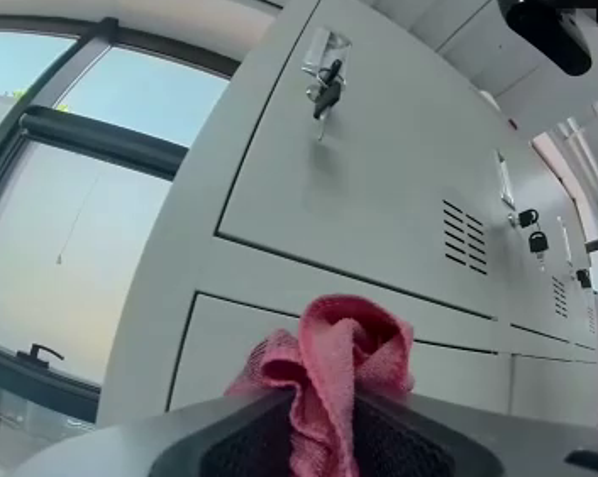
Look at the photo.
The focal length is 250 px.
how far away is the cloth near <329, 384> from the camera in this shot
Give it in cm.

8.6

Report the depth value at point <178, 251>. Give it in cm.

12.1

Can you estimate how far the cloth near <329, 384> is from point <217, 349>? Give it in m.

0.057

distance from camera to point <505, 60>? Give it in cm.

106.0

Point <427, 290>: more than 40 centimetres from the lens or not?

No.

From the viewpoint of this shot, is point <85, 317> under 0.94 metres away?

Yes.

